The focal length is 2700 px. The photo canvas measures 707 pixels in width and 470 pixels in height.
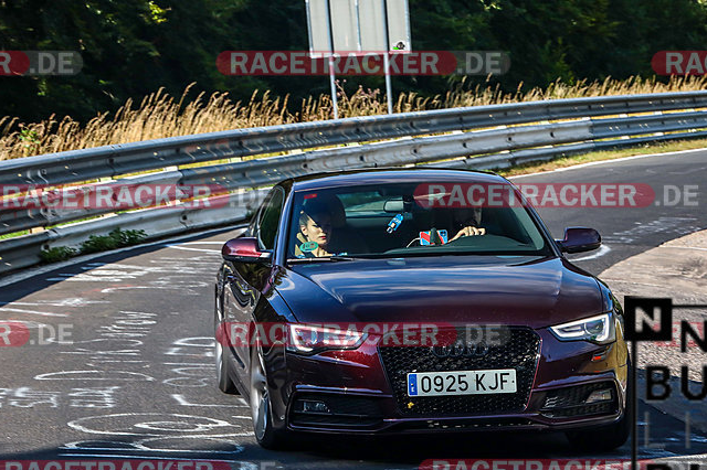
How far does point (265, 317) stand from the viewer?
13.4 m

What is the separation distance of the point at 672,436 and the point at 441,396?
6.12 feet

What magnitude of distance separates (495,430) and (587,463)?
0.51 m

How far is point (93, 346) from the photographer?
19.3 metres

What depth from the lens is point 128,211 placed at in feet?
107

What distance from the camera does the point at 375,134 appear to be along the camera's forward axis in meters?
41.3

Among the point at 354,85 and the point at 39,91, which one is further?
the point at 354,85

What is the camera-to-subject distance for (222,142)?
35466mm

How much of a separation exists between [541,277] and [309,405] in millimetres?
1642

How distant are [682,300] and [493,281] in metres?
9.45

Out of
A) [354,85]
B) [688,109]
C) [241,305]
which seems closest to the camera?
[241,305]

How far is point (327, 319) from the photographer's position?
41.4 feet

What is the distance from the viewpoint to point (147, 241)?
1245 inches

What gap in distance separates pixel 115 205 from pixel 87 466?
18.8 meters

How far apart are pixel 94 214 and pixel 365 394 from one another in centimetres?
1868

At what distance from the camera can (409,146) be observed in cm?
4168

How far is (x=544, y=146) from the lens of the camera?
46.3 metres

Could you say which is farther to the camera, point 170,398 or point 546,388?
point 170,398

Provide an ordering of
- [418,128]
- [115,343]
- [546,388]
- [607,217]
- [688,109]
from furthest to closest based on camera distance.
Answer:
1. [688,109]
2. [418,128]
3. [607,217]
4. [115,343]
5. [546,388]

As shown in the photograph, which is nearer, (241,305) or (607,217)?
(241,305)

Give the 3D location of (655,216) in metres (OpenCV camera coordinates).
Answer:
(3.68, -0.22, 32.90)

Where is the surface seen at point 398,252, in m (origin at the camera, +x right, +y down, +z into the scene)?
(0.24, 0.09, 14.76)

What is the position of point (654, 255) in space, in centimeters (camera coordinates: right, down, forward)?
(300, 20, 2693)
